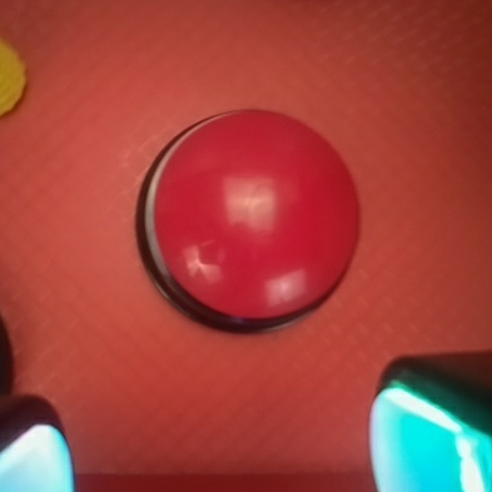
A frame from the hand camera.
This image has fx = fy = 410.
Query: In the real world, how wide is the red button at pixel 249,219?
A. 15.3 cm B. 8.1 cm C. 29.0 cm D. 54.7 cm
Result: B
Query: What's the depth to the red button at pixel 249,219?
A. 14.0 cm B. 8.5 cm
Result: A
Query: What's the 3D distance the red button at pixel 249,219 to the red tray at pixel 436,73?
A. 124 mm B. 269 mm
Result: A
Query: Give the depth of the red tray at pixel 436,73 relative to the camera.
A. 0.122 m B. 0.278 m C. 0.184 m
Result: C
